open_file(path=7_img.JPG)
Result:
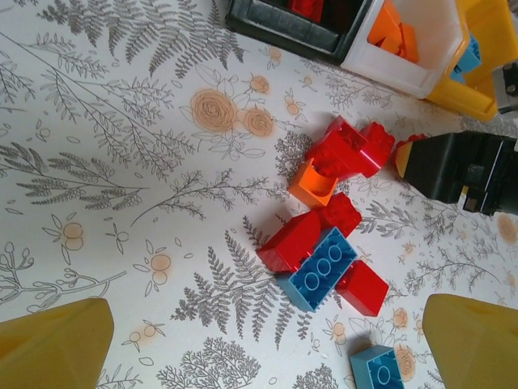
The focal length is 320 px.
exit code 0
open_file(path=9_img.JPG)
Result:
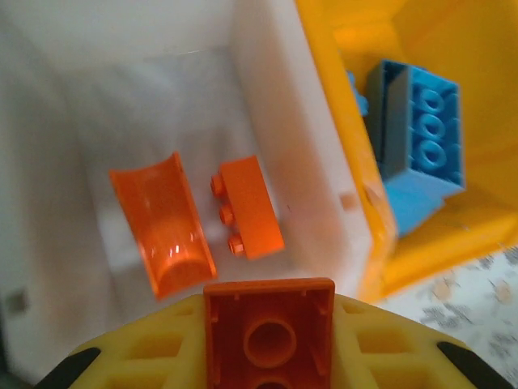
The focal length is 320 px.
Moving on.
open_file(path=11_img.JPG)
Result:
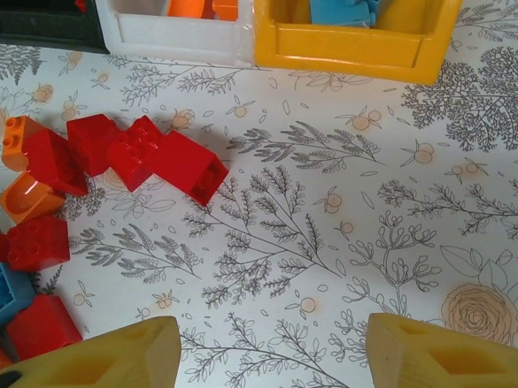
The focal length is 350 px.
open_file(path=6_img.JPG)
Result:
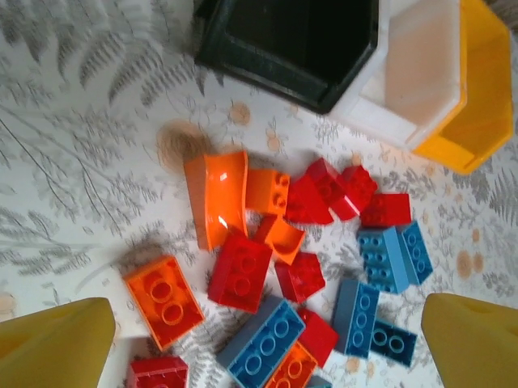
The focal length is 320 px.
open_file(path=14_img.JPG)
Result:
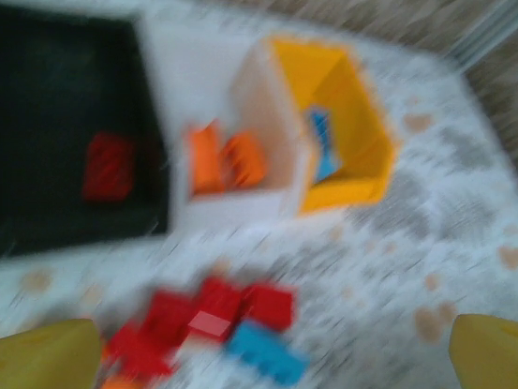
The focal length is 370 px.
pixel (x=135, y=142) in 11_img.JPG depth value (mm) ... 250
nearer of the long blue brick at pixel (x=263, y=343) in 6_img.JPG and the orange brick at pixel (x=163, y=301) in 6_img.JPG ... orange brick
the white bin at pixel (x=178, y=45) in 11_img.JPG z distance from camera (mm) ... 252
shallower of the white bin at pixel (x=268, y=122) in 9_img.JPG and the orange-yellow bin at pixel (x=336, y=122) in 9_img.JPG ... orange-yellow bin
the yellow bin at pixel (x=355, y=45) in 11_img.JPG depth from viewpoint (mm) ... 216
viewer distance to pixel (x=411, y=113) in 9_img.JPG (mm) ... 156
